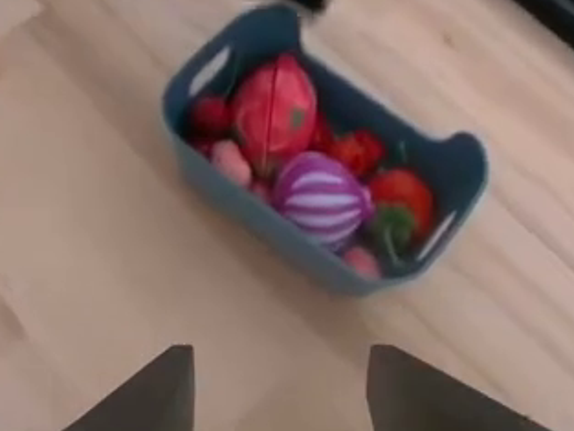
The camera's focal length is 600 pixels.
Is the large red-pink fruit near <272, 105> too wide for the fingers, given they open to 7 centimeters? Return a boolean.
false
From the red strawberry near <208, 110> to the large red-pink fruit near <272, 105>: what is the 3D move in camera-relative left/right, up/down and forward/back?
3.4 centimeters right; 0.1 centimeters up; 0.8 centimeters back
